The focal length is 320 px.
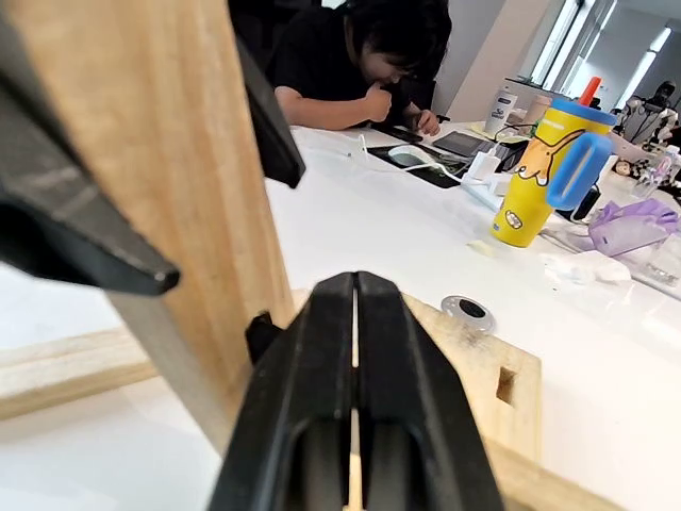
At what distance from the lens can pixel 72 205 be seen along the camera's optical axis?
5.1 cm

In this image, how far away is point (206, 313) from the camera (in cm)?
7.9

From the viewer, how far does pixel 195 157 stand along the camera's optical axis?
6.8 centimetres

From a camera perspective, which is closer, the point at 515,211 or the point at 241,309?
the point at 241,309

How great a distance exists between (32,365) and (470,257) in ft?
1.299

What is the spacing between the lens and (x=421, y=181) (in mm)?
567

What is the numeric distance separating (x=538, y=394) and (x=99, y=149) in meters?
0.256

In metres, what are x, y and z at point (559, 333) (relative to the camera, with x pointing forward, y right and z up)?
(0.308, 0.204, -0.060)

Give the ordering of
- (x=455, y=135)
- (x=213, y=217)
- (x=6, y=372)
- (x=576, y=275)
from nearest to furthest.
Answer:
(x=213, y=217)
(x=6, y=372)
(x=576, y=275)
(x=455, y=135)

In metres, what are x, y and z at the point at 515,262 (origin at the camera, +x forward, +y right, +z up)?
(0.402, 0.212, 0.010)

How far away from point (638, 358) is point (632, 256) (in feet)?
0.854

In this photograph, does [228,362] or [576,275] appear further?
[576,275]

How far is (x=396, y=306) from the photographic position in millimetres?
78

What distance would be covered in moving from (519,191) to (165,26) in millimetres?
447

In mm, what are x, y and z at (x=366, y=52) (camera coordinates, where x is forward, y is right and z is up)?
(801, 53, 540)

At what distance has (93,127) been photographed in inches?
2.03

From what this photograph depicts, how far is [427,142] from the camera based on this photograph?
0.792 meters

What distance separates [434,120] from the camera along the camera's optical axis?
0.856 meters

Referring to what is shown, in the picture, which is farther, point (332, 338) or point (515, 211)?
point (515, 211)

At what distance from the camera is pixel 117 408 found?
0.179 metres

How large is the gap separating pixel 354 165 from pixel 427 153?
231 mm

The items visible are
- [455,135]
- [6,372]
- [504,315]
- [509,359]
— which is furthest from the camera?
[455,135]

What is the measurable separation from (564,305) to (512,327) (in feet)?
0.315
